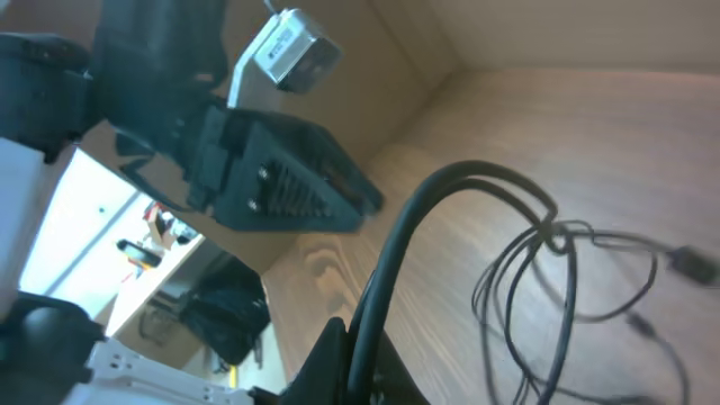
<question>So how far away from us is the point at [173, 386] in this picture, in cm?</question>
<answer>37.9 cm</answer>
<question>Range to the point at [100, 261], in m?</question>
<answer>2.250 m</answer>
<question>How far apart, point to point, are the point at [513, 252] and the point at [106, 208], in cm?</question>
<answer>238.7 cm</answer>
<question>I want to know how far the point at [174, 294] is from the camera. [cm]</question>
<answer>237.2 cm</answer>
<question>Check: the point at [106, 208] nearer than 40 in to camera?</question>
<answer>no</answer>
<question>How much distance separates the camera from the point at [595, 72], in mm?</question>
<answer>624 mm</answer>
